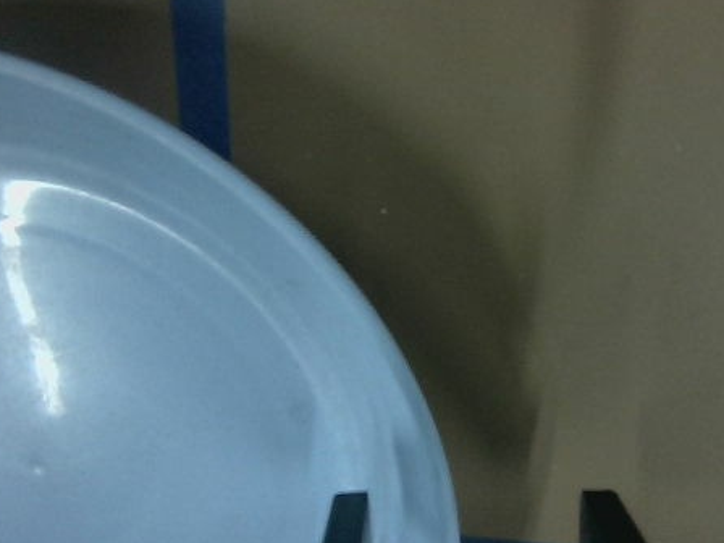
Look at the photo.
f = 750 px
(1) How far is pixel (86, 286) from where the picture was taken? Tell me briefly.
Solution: Approximately 164 mm.
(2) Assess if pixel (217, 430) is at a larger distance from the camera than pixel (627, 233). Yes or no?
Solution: yes
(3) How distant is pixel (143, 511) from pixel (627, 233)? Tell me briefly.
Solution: Roughly 131 mm.
